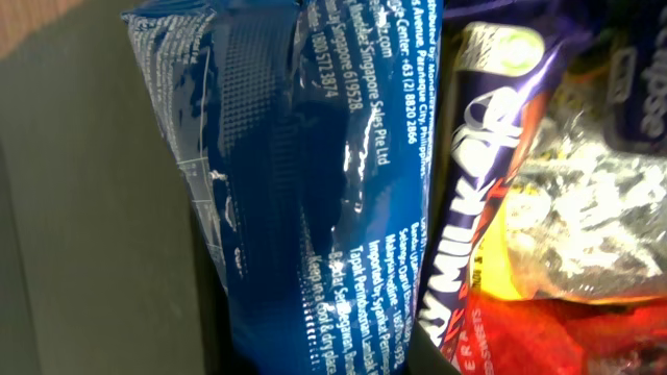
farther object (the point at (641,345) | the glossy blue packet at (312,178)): The point at (641,345)
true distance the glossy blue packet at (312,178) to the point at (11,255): 22.9 centimeters
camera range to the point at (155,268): 17.5 centimeters
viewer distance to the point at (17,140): 17.8 centimeters
